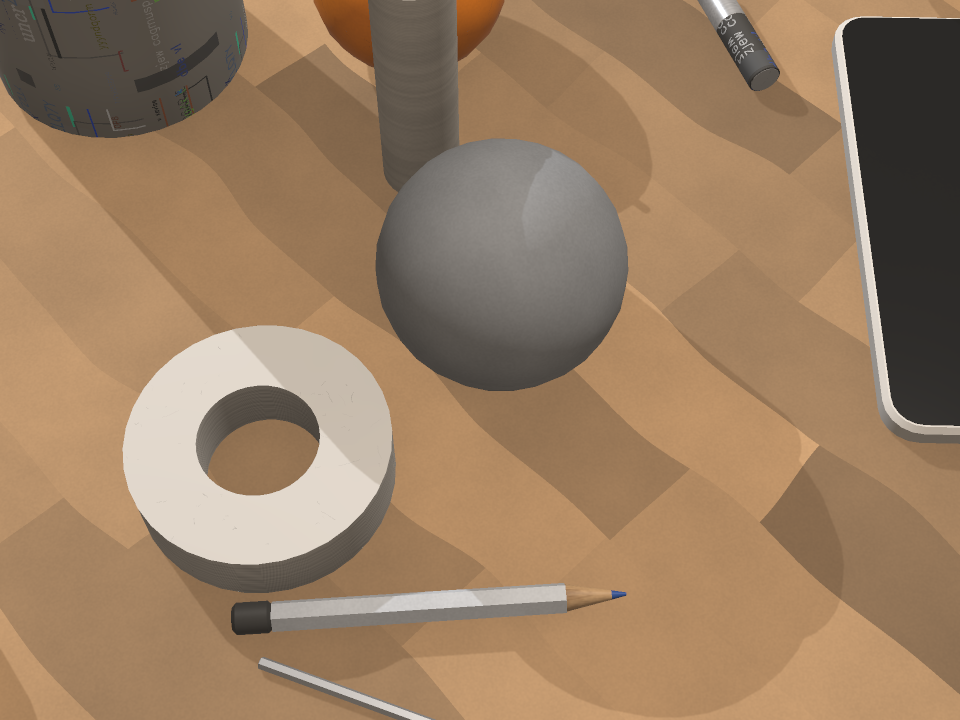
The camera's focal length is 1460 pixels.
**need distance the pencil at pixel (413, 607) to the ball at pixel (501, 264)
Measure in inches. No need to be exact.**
That's roughly 3 inches.

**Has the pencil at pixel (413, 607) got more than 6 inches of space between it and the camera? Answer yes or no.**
yes

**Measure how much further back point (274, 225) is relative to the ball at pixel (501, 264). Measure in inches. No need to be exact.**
The gap is 3 inches.

